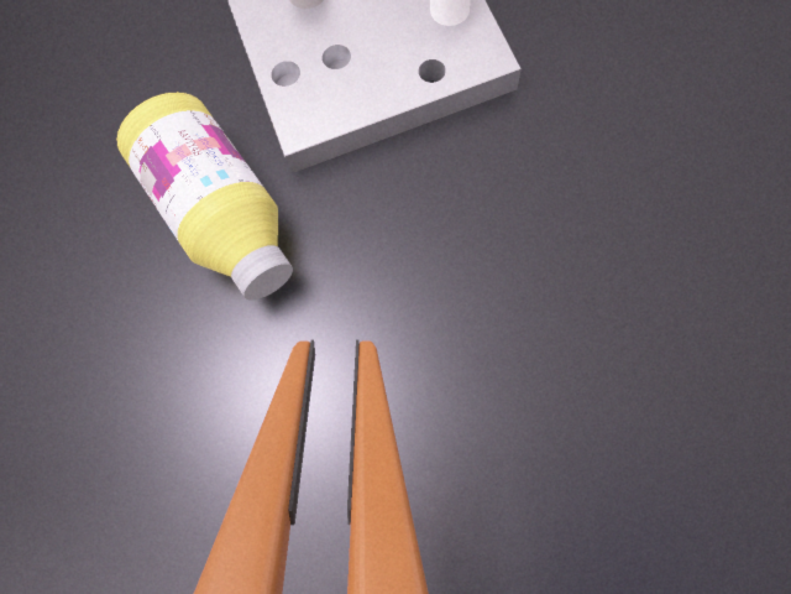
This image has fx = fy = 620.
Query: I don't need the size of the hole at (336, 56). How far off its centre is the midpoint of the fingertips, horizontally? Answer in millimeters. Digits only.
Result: 224
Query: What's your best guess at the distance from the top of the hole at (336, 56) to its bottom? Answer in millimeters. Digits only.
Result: 14
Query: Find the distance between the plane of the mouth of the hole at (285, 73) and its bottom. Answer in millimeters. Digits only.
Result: 12
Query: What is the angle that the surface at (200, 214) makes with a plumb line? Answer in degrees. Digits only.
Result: 74
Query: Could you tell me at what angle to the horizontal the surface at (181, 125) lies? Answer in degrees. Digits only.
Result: 22
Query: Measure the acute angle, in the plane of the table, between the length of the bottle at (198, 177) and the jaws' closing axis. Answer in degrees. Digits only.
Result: 55
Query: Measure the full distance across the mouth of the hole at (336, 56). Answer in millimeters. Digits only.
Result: 18
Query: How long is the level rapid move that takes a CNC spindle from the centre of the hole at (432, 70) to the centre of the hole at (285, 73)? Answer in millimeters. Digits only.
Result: 89
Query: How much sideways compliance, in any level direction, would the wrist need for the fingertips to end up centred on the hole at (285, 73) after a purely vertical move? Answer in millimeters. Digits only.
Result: 221
